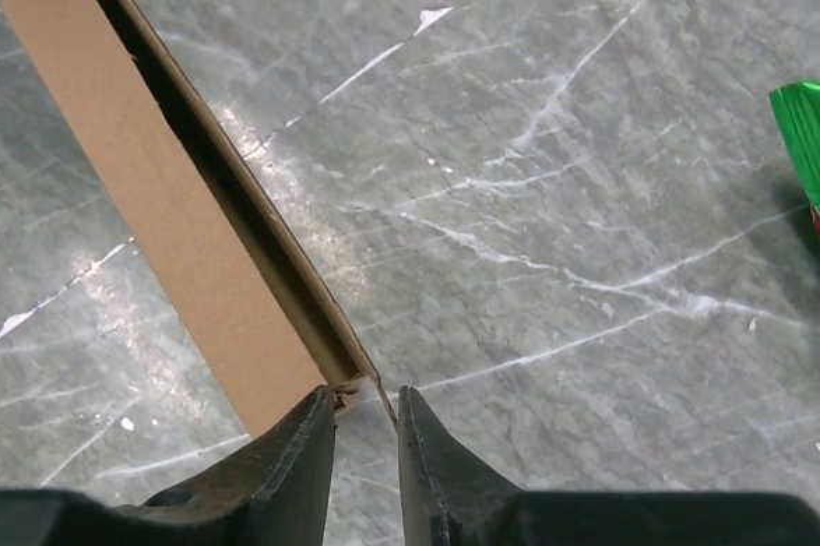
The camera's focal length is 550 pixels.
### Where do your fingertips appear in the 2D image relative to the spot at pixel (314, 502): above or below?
Above

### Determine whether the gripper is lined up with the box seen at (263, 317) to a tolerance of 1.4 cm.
No

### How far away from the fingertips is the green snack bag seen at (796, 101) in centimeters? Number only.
24.7

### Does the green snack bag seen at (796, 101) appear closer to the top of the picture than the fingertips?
Yes

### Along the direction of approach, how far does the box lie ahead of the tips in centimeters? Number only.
2.4

